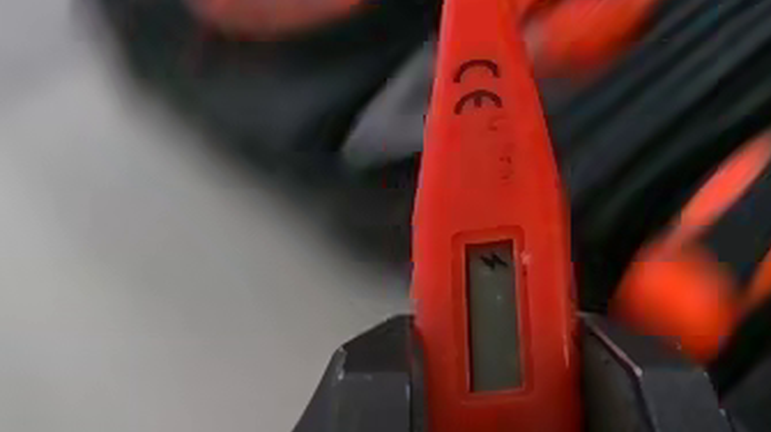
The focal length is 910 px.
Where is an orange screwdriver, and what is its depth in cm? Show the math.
Position in the image: (491, 322)
Opposite edges: (416, 320), (577, 313)
Apparent span = sqrt((577 - 416)**2 + (320 - 313)**2) = 161 px
True span ~ 1.6 cm
Depth = focal length * true span / apparent span = 910 * 1.6 / 161 = 9.0 cm
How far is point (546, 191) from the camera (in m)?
0.093
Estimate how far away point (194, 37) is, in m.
0.194
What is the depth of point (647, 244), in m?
0.158
